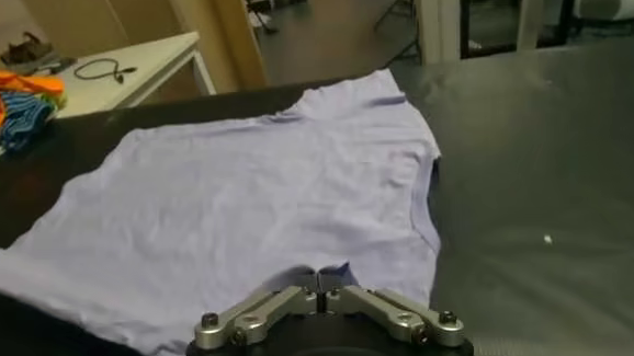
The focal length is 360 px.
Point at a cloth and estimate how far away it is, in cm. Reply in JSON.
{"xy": [227, 203], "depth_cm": 45.5}
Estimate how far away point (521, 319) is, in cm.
25.9
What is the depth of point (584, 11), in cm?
217.3
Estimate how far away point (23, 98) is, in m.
0.866
